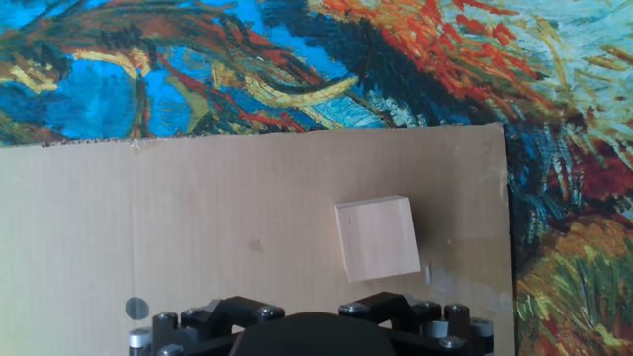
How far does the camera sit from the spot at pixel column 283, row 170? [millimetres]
Somewhere near 417 millimetres.

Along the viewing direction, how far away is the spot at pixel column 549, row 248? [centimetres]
It's about 42.7 centimetres away.

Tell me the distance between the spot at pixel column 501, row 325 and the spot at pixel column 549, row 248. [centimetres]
About 8.6 centimetres.

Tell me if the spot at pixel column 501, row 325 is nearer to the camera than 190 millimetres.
no

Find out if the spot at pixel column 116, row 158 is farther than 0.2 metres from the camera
yes

